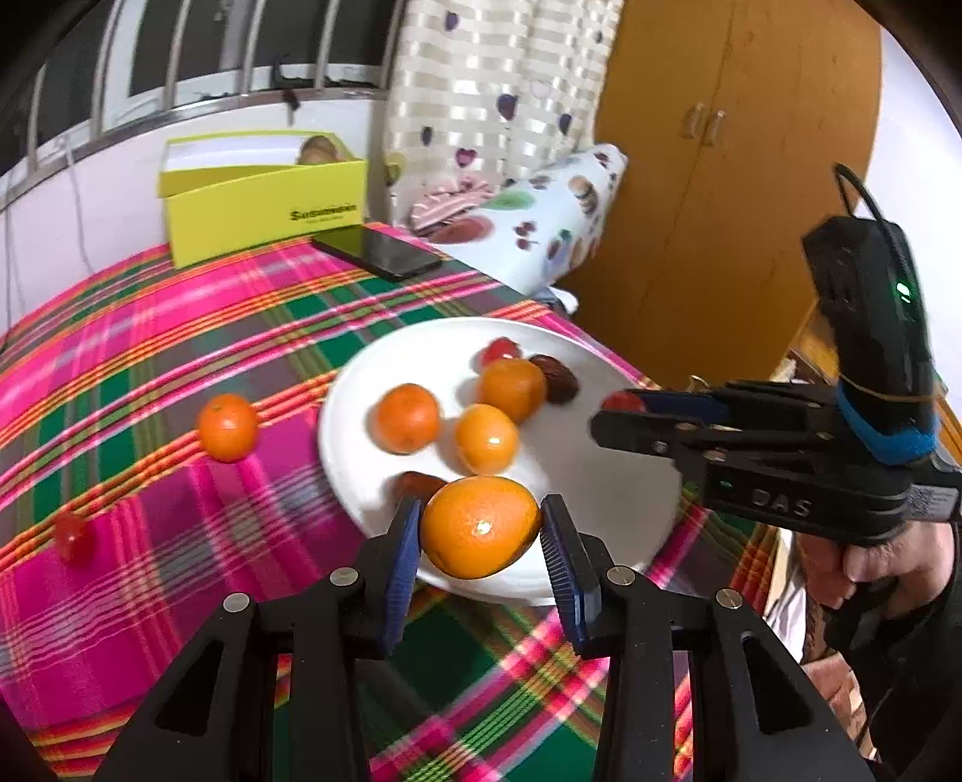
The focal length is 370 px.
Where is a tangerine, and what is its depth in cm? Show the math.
Pixel: (406, 421)
Edge pixels: (373, 437), (436, 401)
Apparent size = sqrt((436 - 373)^2 + (437 - 401)^2) = 73 px
Physical size: about 3.6 cm
Depth = focal length * physical size / apparent size = 370 * 3.6 / 73 = 18.2 cm
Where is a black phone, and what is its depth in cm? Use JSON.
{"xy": [385, 256], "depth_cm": 35.7}
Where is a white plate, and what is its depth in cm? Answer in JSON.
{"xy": [623, 498], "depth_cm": 19.2}
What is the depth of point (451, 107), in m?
0.537
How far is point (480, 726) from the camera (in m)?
0.105
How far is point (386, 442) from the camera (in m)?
0.179
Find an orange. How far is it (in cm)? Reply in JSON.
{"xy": [479, 522], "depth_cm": 9.9}
